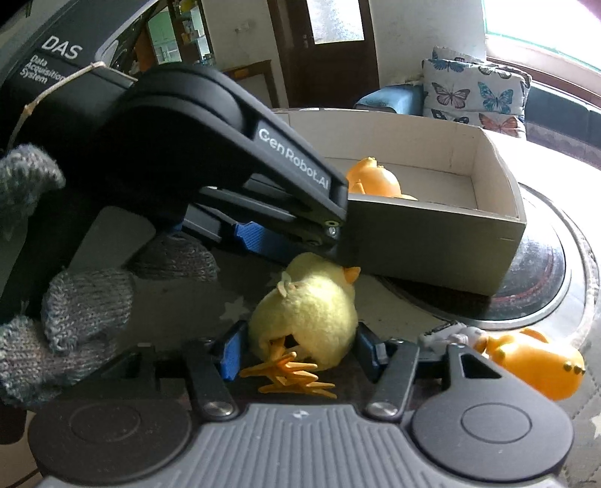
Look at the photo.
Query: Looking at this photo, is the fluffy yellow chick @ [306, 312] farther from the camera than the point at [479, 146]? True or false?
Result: false
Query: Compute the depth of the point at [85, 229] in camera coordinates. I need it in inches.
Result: 2.9 in
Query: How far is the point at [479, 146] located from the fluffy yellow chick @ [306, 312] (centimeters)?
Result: 28.1 cm
